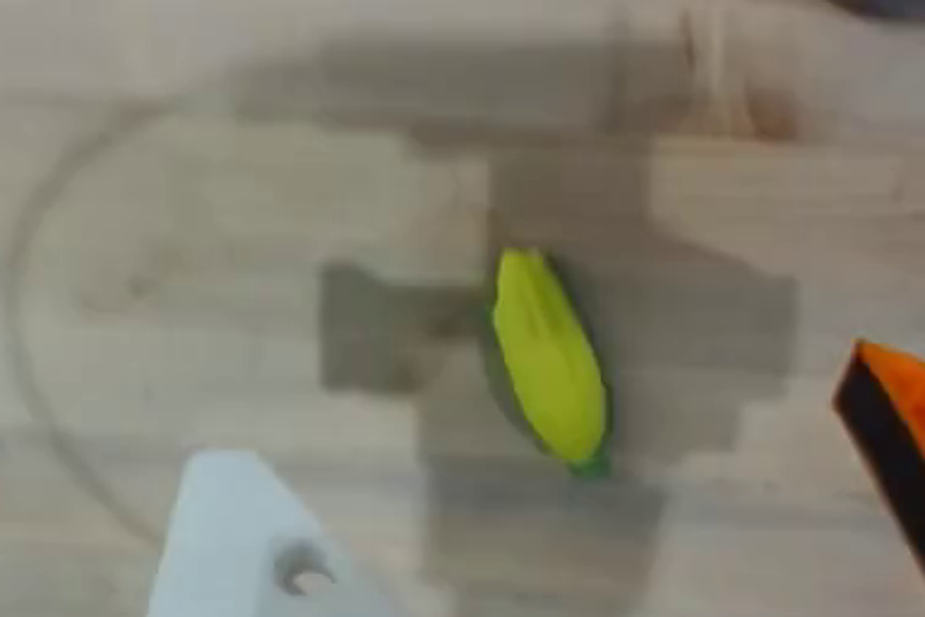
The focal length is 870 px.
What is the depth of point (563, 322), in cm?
32.3
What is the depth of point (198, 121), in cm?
34.2
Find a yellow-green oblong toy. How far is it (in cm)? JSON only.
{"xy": [548, 361], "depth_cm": 32.2}
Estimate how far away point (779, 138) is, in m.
0.343
